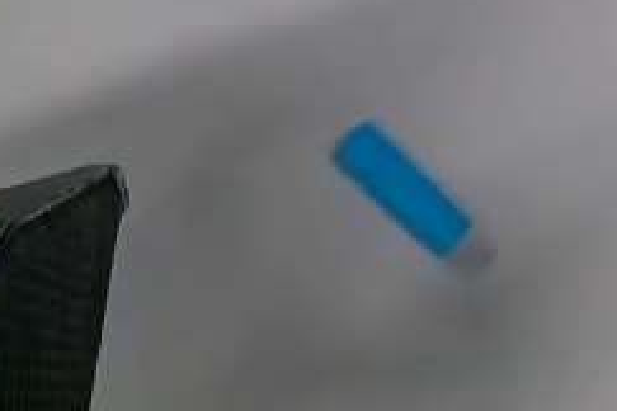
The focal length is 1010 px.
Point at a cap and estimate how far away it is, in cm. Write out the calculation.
Position in the image: (404, 189)
Edge pixels: (344, 134), (478, 262)
Size in pixels = √((478 − 344)² + (262 − 134)²) = 185 px
Real size ≈ 4.2 cm
Distance from the camera = focal length × real size ÷ size in pixels = 1010 × 4.2 ÷ 185 = 22.9 cm
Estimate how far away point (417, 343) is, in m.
0.208
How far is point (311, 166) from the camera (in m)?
0.230
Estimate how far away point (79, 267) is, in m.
0.090
